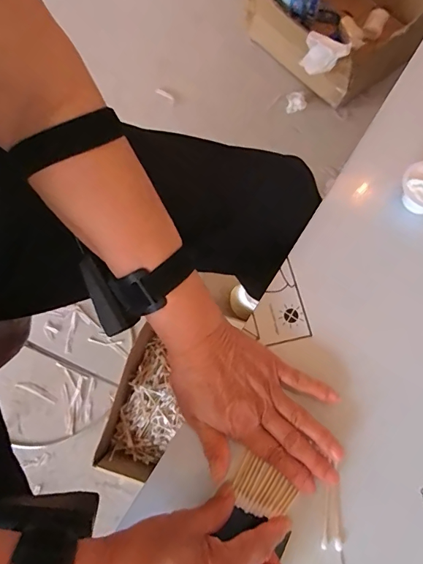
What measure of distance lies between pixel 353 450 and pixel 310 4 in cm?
102.2

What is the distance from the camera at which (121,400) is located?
78.8cm

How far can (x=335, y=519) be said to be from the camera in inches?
13.14

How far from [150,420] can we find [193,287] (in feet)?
1.625

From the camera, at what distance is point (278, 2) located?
0.987m

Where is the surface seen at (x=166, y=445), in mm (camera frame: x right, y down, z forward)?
(-79, 293, 739)

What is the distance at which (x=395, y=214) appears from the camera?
0.433m

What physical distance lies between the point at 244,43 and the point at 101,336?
2.785 ft

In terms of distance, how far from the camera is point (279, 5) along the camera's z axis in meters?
0.982

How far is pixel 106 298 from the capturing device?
1.162ft

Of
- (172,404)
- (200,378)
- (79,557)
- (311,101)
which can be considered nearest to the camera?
(79,557)

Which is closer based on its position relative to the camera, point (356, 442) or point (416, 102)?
point (356, 442)

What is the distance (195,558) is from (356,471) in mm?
154

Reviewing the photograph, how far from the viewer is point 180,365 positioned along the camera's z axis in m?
0.340

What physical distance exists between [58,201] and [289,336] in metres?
0.231

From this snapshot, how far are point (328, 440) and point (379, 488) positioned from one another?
0.200 ft

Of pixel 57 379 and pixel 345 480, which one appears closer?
pixel 345 480

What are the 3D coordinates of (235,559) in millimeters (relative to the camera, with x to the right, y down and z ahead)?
(16, 186, 273)

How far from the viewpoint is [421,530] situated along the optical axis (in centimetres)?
33.0

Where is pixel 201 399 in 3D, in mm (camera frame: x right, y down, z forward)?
(-8, 96, 337)

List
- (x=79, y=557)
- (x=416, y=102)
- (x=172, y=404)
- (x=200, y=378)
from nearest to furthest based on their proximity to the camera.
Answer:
(x=79, y=557) → (x=200, y=378) → (x=416, y=102) → (x=172, y=404)

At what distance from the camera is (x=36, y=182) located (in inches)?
11.59

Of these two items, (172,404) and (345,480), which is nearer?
(345,480)
